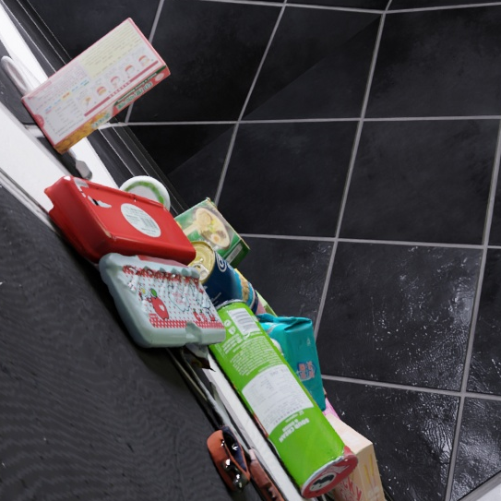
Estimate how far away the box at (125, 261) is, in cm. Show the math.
Edges: (70, 176), (186, 346)
Real span across the line of sight ~ 17.7 cm
Span in the image = sqrt((186 - 70)**2 + (346 - 176)**2) = 206 px
Focal length ~ 850 px
Depth = focal length * real span / span in the image = 850 * 17.7 / 206 = 73.0 cm
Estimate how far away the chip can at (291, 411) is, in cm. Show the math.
Edges: (216, 310), (339, 484)
Real span across the line of sight ~ 24.0 cm
Span in the image = sqrt((339 - 216)**2 + (484 - 310)**2) = 213 px
Depth = focal length * real span / span in the image = 850 * 24.0 / 213 = 95.8 cm
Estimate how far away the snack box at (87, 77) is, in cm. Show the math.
Edges: (39, 128), (151, 44)
Real span across the line of sight ~ 15.9 cm
Span in the image = sqrt((151 - 39)**2 + (128 - 44)**2) = 140 px
Depth = focal length * real span / span in the image = 850 * 15.9 / 140 = 96.5 cm
